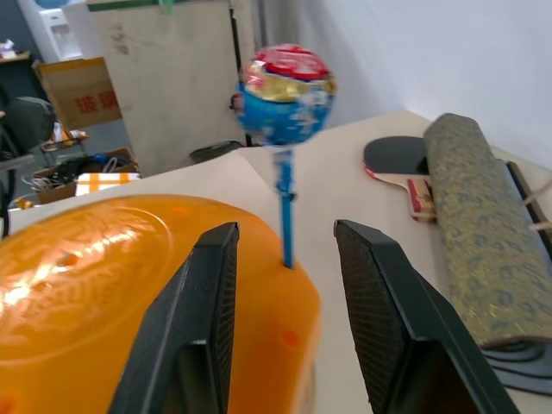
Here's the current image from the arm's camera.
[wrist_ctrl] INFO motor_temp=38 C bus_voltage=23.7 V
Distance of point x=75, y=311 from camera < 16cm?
Yep
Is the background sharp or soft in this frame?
Soft, slightly out of focus
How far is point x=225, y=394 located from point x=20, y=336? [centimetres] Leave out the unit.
7.6
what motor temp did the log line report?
38 C
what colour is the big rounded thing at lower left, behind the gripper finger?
Bright orange
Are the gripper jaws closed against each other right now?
No, there's a clear gap between them.
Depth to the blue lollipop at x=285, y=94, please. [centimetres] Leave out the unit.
13.1
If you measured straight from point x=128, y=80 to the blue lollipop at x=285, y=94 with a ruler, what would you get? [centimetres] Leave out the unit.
91.5
